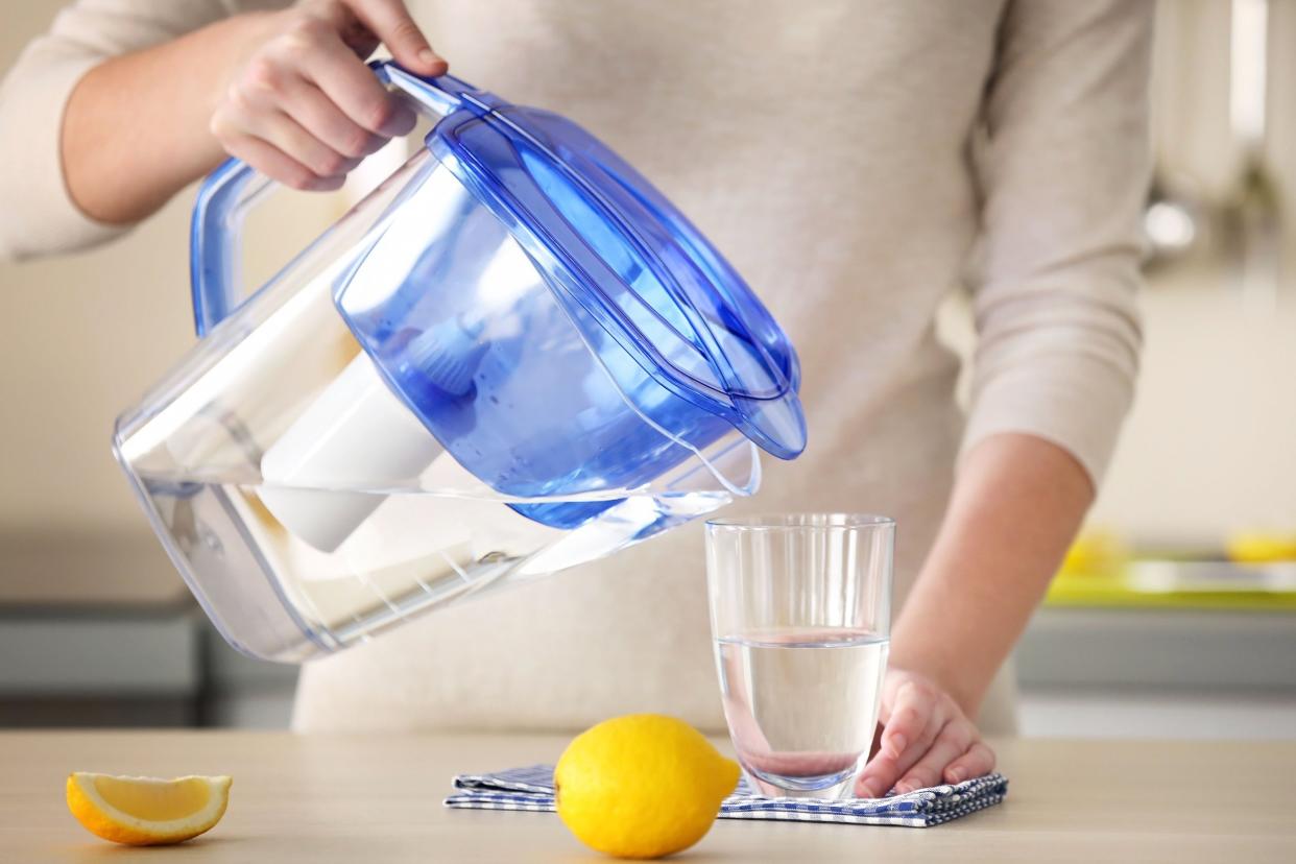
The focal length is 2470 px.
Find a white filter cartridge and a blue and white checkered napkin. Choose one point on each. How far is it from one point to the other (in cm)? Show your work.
White filter cartridge: pixel (342, 456), depth: about 103.4 cm
Blue and white checkered napkin: pixel (751, 805), depth: about 106.9 cm
Gap in the image plane: about 23.0 cm
Depth gap = 106.9 - 103.4 = 3.5 cm
Distance = sqrt(gap in the image plane^2 + depth gap^2) = sqrt(23.0^2 + 3.5^2) = 23.3 cm
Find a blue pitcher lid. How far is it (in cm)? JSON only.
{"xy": [628, 264], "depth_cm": 99.5}
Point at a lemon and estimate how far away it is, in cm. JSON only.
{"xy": [146, 806], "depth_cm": 102.2}
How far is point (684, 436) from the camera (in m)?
1.01
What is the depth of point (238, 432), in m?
1.06
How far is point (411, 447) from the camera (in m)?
1.03
